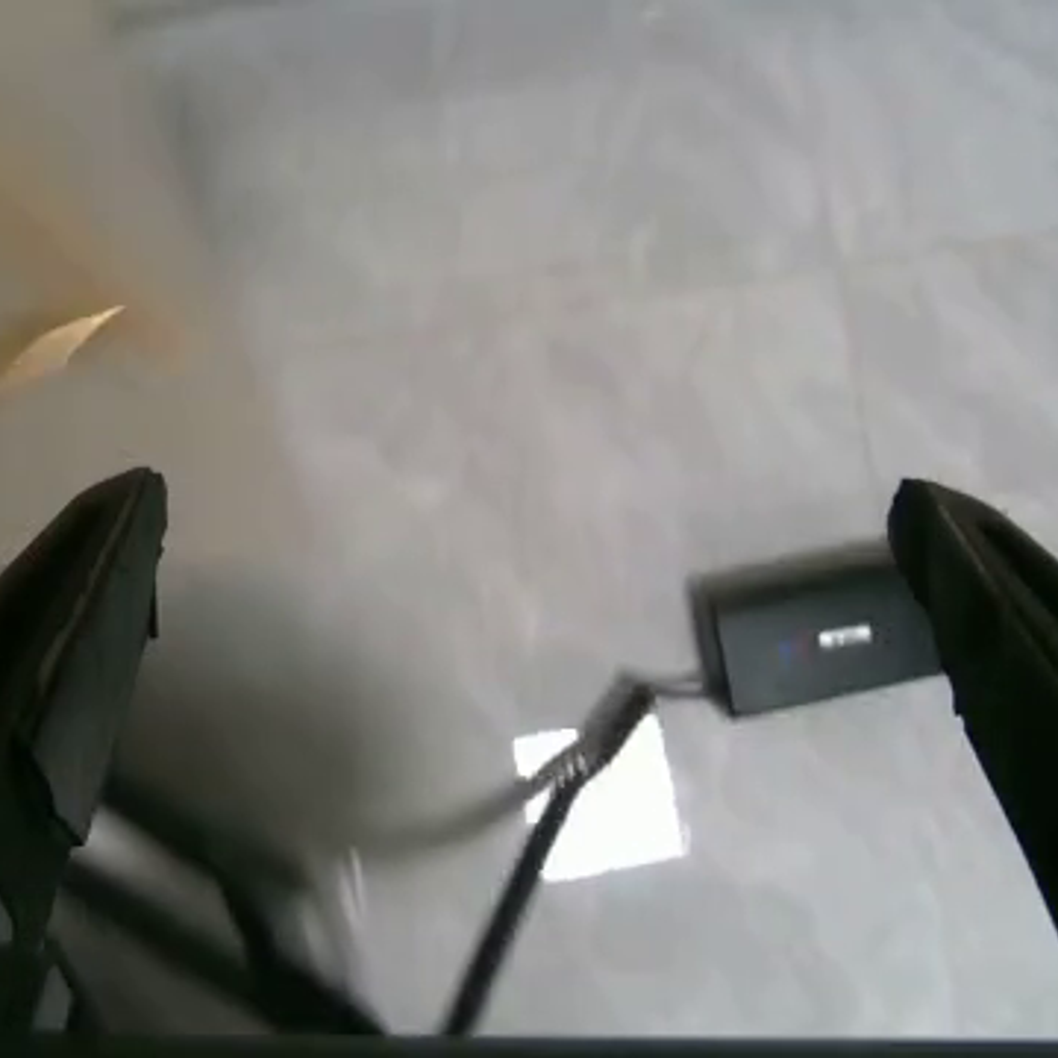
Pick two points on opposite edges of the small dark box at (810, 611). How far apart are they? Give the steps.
Real size ≈ 11.4 cm
Edge pixels: (800, 560), (827, 698)
Apparent size = √((827 − 800)² + (698 − 560)²) = 141 px
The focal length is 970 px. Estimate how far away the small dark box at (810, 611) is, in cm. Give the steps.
Distance from the camera = focal length × real size / apparent size = 970 × 11.4 / 141 = 78.4 cm
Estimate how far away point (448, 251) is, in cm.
77.0
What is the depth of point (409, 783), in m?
0.768
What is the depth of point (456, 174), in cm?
77.1
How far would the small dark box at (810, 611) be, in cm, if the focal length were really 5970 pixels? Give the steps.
Distance from the camera = focal length × real size / apparent size = 5970 × 11.4 / 141 = 482.7 cm
